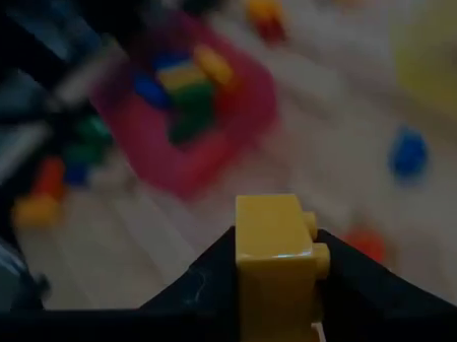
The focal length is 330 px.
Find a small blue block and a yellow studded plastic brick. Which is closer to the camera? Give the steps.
Small blue block: at (409, 155), depth ≈ 29.1 cm
Yellow studded plastic brick: at (282, 262), depth ≈ 7.7 cm
Depths: 7.7 < 29.1
Closer: yellow studded plastic brick
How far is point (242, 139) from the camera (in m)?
0.39
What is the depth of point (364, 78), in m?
0.39
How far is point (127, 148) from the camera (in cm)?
40.0
